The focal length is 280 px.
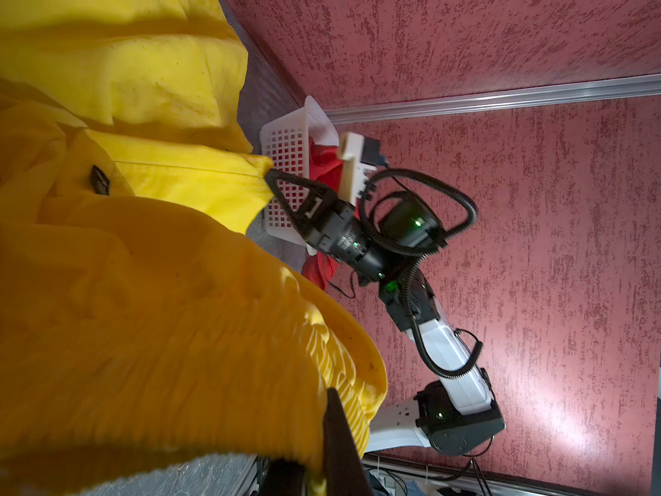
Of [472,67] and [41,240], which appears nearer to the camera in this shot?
[41,240]

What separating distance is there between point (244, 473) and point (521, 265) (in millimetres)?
825

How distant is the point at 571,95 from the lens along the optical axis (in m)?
0.753

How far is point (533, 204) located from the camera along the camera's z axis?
80.2 centimetres

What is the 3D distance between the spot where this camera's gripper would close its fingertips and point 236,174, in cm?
26.3

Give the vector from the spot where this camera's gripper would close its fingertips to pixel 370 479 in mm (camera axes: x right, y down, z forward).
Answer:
(130, 634, 801)

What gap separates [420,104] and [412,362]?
0.714 meters

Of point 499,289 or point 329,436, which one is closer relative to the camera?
point 329,436

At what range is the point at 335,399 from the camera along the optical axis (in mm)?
85

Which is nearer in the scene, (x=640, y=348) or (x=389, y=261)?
(x=389, y=261)

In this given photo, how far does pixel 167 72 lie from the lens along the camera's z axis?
254 millimetres

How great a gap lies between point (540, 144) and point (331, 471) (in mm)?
972

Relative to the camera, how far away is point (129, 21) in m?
0.226

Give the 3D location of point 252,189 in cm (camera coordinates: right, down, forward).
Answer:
(-9.5, -6.6, 32.9)

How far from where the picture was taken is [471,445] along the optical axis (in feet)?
1.471

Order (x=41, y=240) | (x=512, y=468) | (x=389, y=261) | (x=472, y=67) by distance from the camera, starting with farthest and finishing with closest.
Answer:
(x=512, y=468) → (x=472, y=67) → (x=389, y=261) → (x=41, y=240)

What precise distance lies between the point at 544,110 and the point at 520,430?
2.749 ft

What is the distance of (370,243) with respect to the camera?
1.240 feet

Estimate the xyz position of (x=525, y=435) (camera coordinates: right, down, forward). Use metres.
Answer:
(0.556, 0.504, 0.841)

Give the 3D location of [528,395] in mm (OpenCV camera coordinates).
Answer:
(559, 391, 832)

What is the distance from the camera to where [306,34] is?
20.01 inches

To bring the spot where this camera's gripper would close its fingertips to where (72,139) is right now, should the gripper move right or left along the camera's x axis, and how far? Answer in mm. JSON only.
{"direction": "left", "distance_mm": 162}

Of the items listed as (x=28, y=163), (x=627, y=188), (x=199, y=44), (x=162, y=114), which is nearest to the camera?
(x=28, y=163)

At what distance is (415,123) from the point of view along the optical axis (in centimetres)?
84.2

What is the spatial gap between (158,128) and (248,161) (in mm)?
92

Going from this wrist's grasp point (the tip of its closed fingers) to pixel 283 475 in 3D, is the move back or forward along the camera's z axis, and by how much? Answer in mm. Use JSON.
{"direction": "back", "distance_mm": 33}

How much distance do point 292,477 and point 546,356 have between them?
0.999 m
